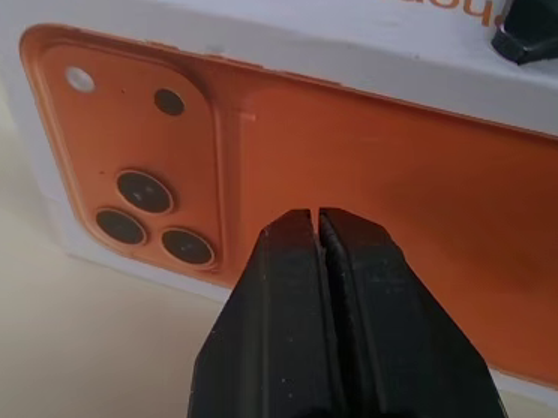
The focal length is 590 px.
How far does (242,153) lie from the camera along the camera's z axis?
0.399 ft

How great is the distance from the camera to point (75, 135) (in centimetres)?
13.3

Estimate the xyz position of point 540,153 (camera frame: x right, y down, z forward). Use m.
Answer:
(0.043, -0.009, 0.099)

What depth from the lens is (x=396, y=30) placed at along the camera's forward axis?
9.7 cm

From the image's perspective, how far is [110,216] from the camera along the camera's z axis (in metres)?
0.152

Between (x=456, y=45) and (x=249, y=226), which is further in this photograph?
(x=249, y=226)

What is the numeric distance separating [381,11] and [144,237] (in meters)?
0.086

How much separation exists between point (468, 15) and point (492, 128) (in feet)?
0.064

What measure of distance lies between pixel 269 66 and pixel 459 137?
3.5cm

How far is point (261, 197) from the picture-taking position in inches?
5.04

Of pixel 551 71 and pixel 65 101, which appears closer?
pixel 551 71

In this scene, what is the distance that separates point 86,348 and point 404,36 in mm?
108

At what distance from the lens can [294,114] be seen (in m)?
0.111

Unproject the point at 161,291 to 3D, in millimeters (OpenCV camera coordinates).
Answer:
(-33, 23, 167)

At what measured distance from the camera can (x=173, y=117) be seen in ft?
0.396

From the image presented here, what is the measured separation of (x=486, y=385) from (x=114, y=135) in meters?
0.094

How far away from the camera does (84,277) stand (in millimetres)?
168

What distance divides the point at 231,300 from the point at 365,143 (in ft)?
0.158

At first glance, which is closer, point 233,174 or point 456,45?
point 456,45

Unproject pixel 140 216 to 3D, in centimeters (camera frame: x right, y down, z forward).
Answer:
(-3.5, 0.2, 14.8)

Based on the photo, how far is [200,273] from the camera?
0.521 ft
